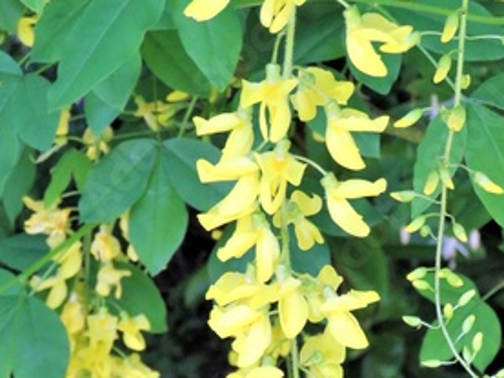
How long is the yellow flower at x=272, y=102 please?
2.2 centimeters or so.

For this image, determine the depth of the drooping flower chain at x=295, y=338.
The camera is 55.8 centimeters from the drooping flower chain at x=295, y=338.

